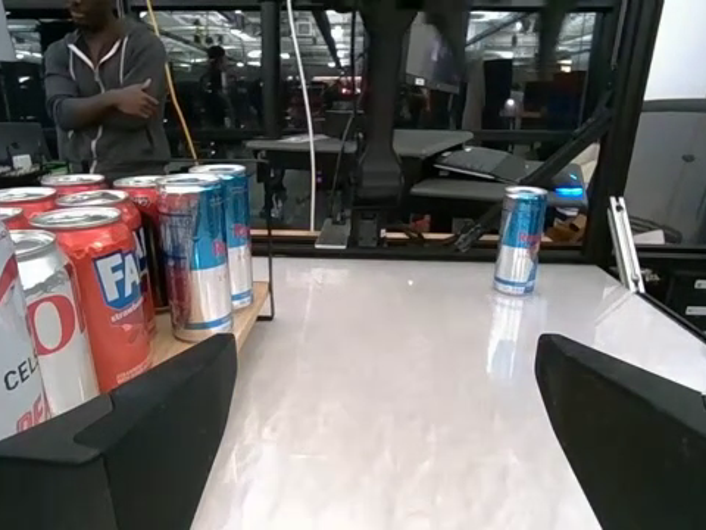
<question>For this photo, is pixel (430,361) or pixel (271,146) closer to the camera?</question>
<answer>pixel (430,361)</answer>
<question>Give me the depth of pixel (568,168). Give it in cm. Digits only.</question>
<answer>78.3</answer>
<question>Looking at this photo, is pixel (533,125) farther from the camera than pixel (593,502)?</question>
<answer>Yes.</answer>
